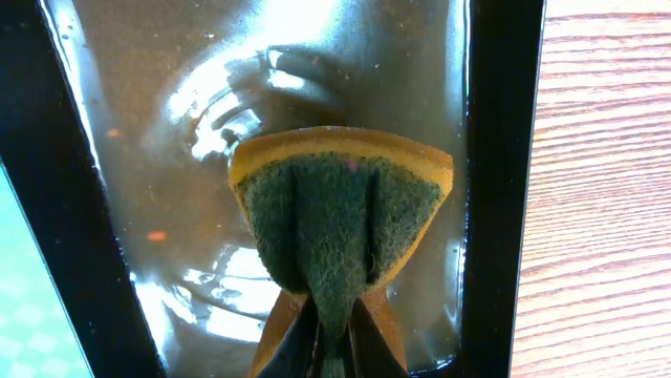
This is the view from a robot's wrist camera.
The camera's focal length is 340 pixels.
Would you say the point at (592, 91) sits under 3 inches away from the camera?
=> nope
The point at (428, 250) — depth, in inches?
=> approximately 7.2 inches
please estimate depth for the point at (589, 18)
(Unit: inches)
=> approximately 6.2 inches
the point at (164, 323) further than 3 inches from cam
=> yep
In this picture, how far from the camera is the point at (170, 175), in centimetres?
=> approximately 15.6 centimetres
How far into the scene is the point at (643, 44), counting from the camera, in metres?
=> approximately 0.164 metres
